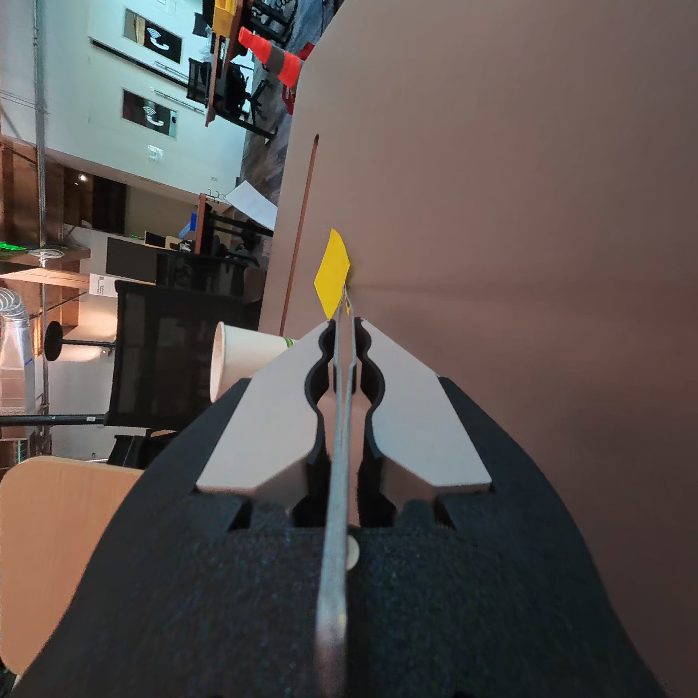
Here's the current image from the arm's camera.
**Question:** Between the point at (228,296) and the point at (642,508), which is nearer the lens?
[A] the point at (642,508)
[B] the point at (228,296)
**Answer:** [A]

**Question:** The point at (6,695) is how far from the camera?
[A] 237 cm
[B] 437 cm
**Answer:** [B]

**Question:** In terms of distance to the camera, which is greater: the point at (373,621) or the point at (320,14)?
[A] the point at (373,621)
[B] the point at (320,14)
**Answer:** [B]

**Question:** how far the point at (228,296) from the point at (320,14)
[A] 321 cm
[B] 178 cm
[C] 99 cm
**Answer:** [A]

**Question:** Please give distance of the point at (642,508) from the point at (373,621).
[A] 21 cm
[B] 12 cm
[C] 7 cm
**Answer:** [B]

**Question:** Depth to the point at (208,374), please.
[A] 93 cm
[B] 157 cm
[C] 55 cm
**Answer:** [A]

